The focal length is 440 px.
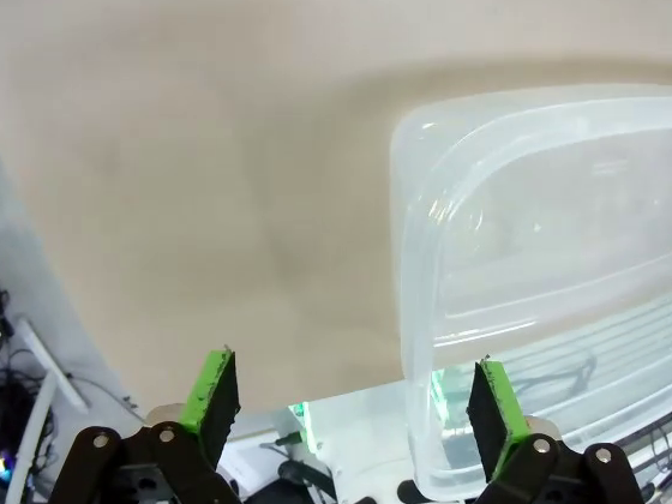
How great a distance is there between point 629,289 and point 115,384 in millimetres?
1671

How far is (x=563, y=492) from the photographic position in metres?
0.086

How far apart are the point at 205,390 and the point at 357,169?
135mm

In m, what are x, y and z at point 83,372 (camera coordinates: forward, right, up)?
(1.418, -0.960, -0.455)

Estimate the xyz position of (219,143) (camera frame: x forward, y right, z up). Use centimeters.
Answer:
(19.4, -5.4, 5.1)

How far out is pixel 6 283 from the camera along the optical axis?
1.169 m

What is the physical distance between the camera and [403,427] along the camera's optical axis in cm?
39.3

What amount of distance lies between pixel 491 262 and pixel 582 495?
18.6 cm

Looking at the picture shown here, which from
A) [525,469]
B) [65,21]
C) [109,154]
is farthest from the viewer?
[109,154]

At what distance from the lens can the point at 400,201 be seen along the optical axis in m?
0.225

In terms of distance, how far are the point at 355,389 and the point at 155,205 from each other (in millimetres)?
187

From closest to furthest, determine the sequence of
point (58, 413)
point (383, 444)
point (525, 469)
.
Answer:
1. point (525, 469)
2. point (383, 444)
3. point (58, 413)

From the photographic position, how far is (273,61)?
0.178 metres

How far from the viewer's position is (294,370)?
0.919 feet

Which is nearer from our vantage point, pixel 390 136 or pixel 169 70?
pixel 169 70

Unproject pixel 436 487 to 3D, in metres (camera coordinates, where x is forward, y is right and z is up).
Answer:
(0.212, 0.056, -0.130)

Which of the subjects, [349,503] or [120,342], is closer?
[120,342]

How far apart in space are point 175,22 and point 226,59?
0.094 ft

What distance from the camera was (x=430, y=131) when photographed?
20.6 cm

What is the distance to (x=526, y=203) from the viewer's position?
0.238 meters

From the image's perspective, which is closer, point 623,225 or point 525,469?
point 525,469

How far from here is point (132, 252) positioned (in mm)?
216

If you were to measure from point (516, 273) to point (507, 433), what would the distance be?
183mm
